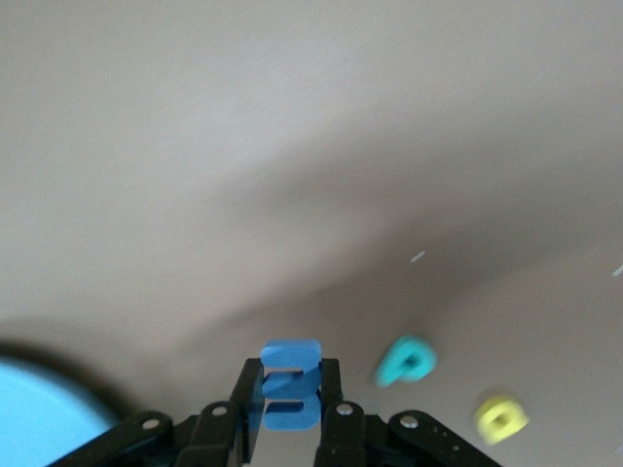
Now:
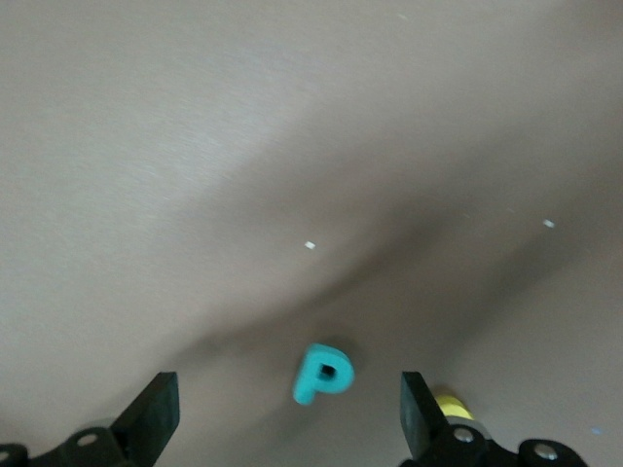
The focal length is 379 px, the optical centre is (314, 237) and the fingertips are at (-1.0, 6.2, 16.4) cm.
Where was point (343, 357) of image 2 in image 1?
[425, 352]
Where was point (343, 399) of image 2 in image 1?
[415, 386]
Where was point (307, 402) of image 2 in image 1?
[387, 384]
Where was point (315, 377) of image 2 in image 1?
[398, 365]
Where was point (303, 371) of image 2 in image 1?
[389, 359]
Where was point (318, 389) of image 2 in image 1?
[398, 376]
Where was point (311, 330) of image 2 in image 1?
[401, 325]
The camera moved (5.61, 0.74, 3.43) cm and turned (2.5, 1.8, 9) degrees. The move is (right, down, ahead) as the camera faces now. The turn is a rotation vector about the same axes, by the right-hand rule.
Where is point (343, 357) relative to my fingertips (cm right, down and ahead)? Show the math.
In image 1: (425, 352)
Lens distortion: small
With the camera's turn undone = (425, 352) rotated by (-2.5, -1.8, -9) degrees = (432, 351)
Disparity in x = 432 - 343 = 89 px
Pixels from centre = 432 - 314 = 118 px
Depth = (focal length * move right - pixels from centre * move ahead) / disparity = (379 * 5.61 - 118 * 3.43) / 89 = (2126.19 - 404.74) / 89 = 1721.45 / 89 = 19.3 cm
Right of the camera = (x - centre x) * depth / focal length = (343 - 314) * 19.3 / 379 = 1.5 cm
Down from the camera = (y - centre y) * depth / focal length = (357 - 237) * 19.3 / 379 = 6.1 cm
Offset = (right, down, depth) - fingertips = (1.5, 6.1, 19.3) - (-1.0, 6.2, 16.4) = (2.5, -0.1, 2.9) cm
Between the fingers? no
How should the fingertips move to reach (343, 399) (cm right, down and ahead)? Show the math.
In image 1: (415, 386)
Lens distortion: small
With the camera's turn undone = (415, 386) rotated by (-2.5, -1.8, -9) degrees = (427, 387)
Disparity in x = 427 - 343 = 84 px
Pixels from centre = 427 - 314 = 113 px
Depth = (focal length * move right - pixels from centre * move ahead) / disparity = (379 * 5.61 - 113 * 3.43) / 84 = (2126.19 - 387.59) / 84 = 1738.6 / 84 = 20.7 cm
Right of the camera = (x - centre x) * depth / focal length = (343 - 314) * 20.7 / 379 = 1.6 cm
Down from the camera = (y - centre y) * depth / focal length = (399 - 237) * 20.7 / 379 = 8.8 cm
Offset = (right, down, depth) - fingertips = (1.6, 8.8, 20.7) - (-1.0, 6.2, 16.4) = (2.6, 2.6, 4.3) cm
Between the fingers? no
